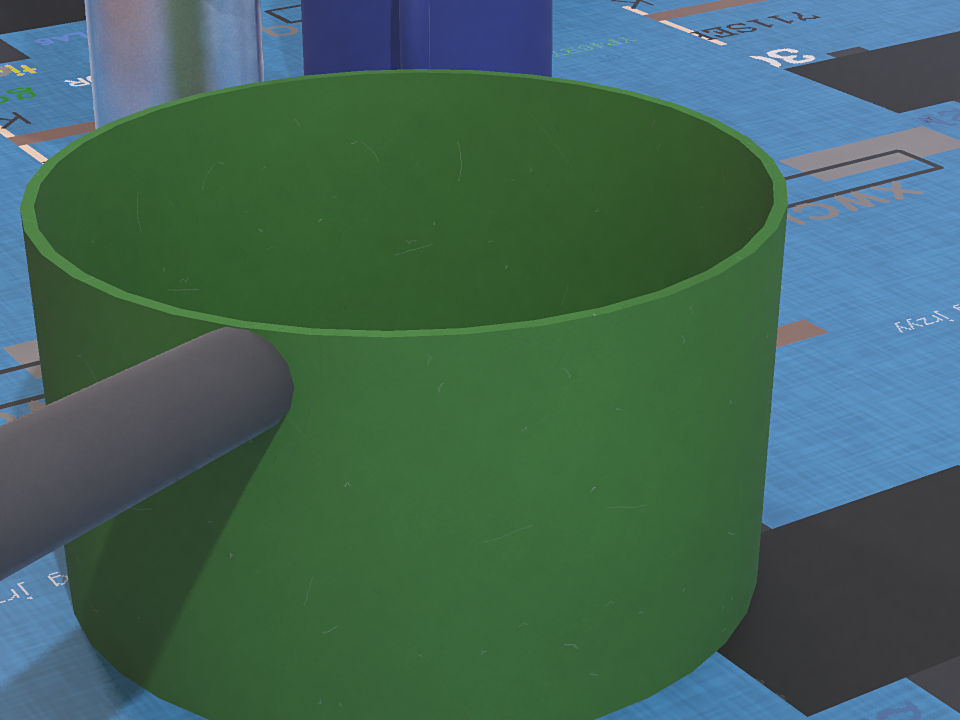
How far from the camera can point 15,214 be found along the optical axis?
0.746 m

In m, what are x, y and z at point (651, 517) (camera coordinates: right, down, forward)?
(0.035, 0.032, 0.456)

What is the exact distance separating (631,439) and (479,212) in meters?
0.152

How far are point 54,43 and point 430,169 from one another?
0.395 metres

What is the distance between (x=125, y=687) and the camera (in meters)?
0.482

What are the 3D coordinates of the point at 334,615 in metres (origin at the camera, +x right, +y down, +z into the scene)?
(-0.029, 0.052, 0.447)

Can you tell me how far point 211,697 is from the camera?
46.8 centimetres

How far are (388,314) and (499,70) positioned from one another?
8.14 inches

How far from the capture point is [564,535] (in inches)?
17.55

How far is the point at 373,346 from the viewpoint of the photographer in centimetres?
41.9

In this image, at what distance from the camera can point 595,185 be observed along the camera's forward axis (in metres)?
0.567

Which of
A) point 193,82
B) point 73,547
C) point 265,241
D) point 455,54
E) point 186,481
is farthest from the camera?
point 455,54

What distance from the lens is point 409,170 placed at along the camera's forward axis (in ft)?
1.903

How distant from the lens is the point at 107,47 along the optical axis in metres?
0.652

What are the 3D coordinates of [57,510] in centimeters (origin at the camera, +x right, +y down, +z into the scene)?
(-6.6, 2.4, 34.6)

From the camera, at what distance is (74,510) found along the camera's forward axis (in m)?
0.351

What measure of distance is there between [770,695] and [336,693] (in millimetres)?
95

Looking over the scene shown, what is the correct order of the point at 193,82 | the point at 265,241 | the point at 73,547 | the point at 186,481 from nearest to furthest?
1. the point at 186,481
2. the point at 73,547
3. the point at 265,241
4. the point at 193,82

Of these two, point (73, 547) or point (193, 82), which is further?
point (193, 82)

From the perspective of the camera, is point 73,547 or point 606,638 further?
point 73,547

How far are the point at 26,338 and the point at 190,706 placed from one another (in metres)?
0.210

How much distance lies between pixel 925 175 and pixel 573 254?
0.239m

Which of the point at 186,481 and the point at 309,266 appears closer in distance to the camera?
the point at 186,481
